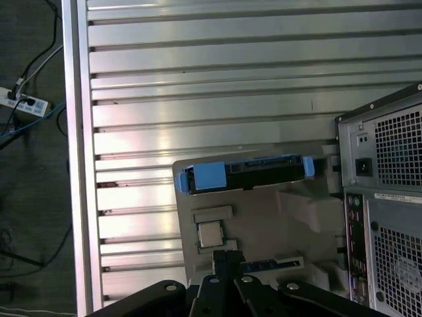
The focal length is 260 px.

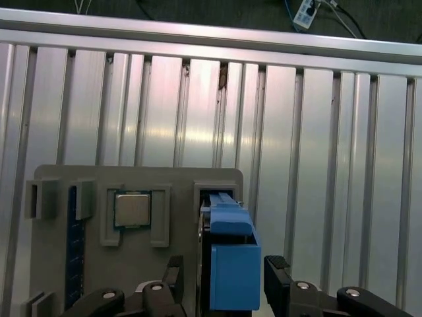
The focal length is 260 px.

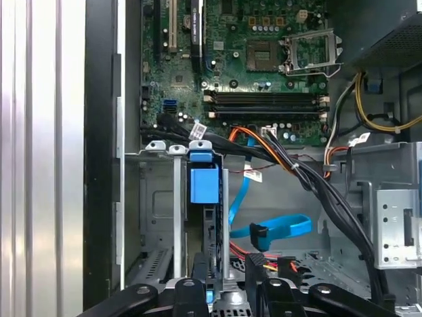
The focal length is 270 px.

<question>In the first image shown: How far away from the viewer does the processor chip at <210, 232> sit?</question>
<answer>0.358 m</answer>
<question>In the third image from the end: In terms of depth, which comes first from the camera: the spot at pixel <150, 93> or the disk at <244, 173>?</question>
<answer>the disk at <244, 173></answer>
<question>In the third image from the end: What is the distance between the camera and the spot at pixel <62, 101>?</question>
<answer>1.219 m</answer>
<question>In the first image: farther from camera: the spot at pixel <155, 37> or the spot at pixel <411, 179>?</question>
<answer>the spot at pixel <155, 37></answer>
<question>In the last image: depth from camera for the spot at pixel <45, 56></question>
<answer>0.365 m</answer>
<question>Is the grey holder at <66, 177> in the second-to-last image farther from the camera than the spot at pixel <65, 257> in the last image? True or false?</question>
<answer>false</answer>
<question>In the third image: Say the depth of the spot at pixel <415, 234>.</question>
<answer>0.204 m</answer>
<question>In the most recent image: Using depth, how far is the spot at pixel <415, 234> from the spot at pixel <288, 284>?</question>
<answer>0.157 m</answer>
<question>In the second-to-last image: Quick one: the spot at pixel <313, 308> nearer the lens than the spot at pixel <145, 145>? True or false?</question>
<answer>true</answer>
